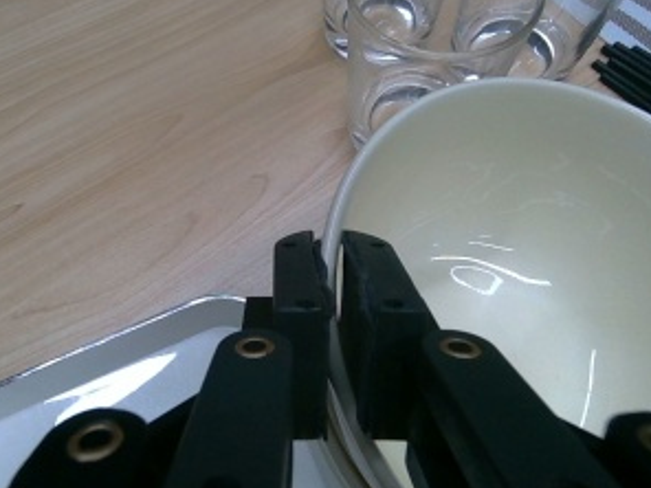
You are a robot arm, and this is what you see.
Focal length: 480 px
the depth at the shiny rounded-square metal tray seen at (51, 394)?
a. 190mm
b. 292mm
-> a.
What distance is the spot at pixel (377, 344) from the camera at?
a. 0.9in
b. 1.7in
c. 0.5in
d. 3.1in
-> d.
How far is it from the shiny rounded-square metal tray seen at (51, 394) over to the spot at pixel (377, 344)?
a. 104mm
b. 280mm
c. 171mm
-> c.
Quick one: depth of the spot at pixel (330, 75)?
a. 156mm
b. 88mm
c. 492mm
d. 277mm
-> d.
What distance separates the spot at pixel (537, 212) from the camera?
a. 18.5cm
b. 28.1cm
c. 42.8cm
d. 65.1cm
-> a.
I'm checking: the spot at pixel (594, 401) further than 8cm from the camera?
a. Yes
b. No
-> a.
